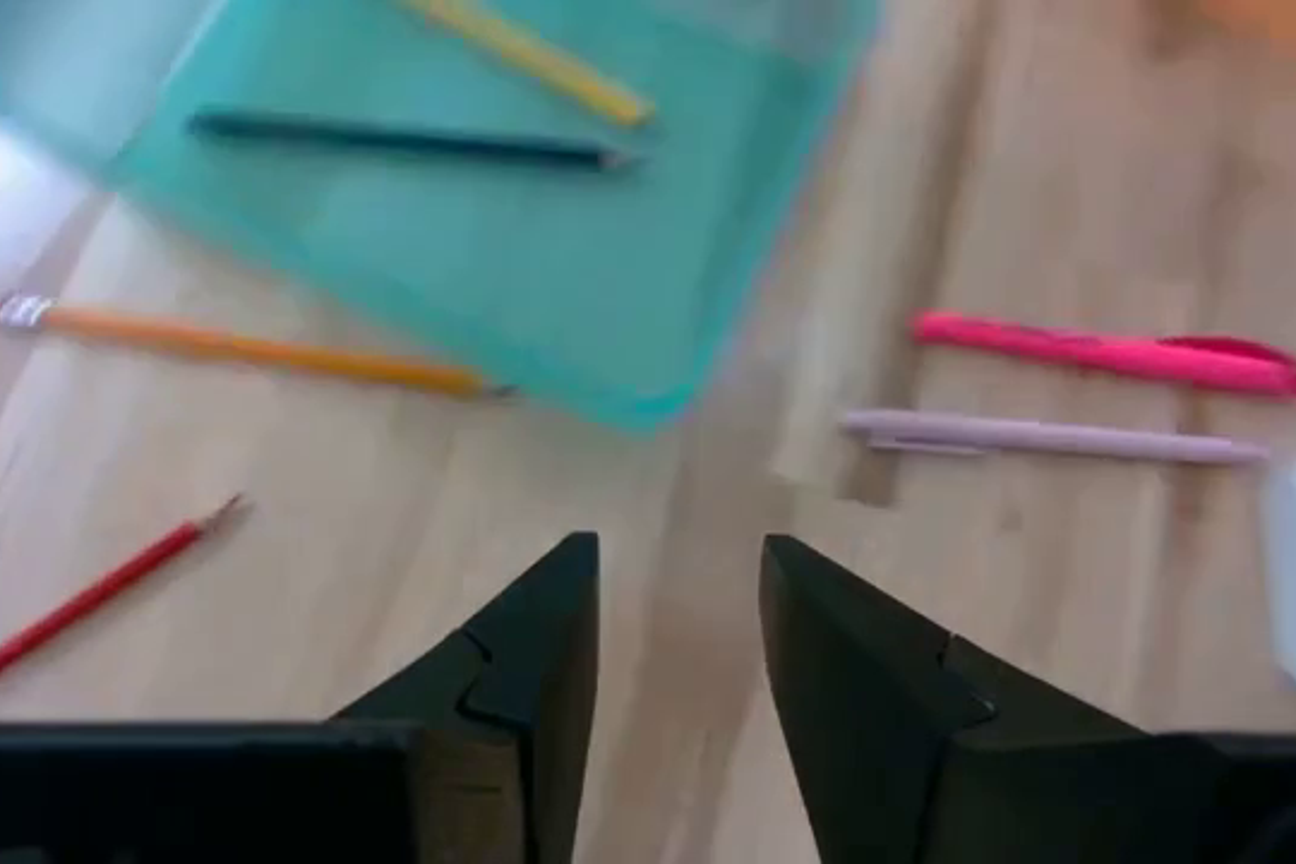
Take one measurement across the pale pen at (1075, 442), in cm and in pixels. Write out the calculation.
Actual size: about 14.7 cm
Endpoints: (843, 426), (1266, 456)
Apparent size = sqrt((1266 - 843)^2 + (456 - 426)^2) = 424 px
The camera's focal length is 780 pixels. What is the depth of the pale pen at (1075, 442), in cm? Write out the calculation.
Distance from the camera = focal length * actual size / apparent size = 780 * 14.7 / 424 = 27.0 cm
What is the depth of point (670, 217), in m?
0.292
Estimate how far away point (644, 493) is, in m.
0.268
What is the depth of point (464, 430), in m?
0.273
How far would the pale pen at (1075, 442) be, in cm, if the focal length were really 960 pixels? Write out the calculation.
Distance from the camera = focal length * actual size / apparent size = 960 * 14.7 / 424 = 33.3 cm
